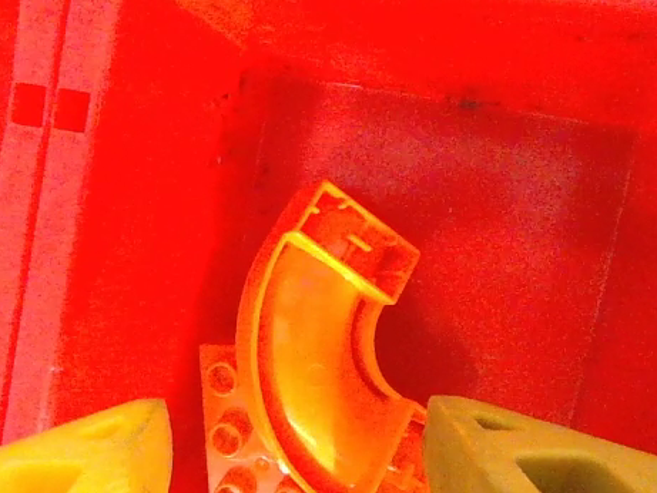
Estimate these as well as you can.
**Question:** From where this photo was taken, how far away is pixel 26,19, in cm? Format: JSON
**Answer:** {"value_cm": 8.9}

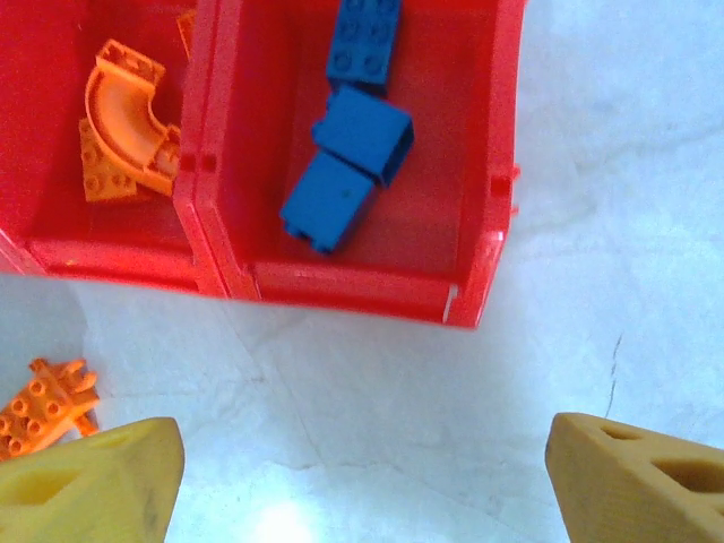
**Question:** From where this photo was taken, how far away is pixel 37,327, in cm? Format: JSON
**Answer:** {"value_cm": 27.7}

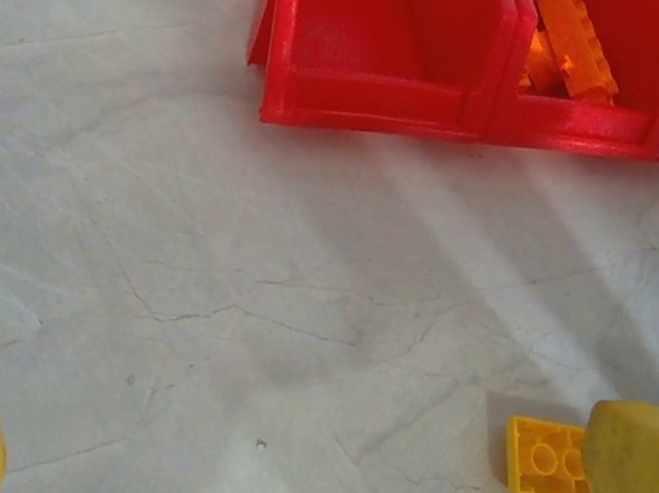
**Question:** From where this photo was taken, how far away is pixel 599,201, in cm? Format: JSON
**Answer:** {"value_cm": 36.6}

